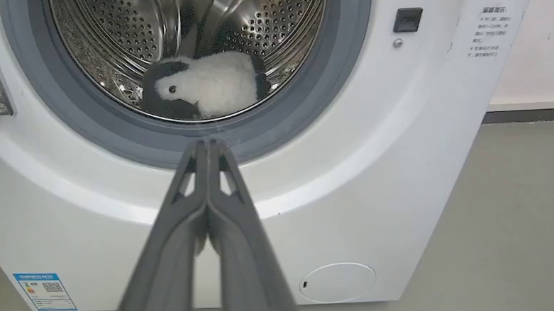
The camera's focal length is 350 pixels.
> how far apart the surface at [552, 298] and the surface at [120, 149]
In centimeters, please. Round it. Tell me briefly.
Looks like 76cm.
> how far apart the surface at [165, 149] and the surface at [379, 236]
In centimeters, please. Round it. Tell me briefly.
Looks like 31cm.
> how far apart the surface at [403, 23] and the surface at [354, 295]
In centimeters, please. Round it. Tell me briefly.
Looks like 43cm.
